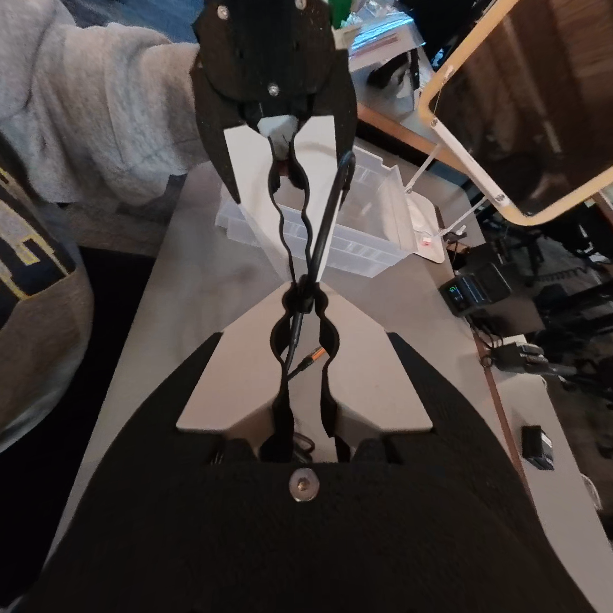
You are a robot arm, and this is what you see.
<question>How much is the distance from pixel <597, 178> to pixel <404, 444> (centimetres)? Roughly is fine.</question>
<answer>58 centimetres.</answer>
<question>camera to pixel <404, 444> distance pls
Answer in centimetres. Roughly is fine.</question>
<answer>6 centimetres.</answer>
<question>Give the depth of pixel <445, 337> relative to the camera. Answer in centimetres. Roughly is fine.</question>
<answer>49 centimetres.</answer>
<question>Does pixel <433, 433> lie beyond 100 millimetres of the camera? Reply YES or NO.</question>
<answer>NO.</answer>
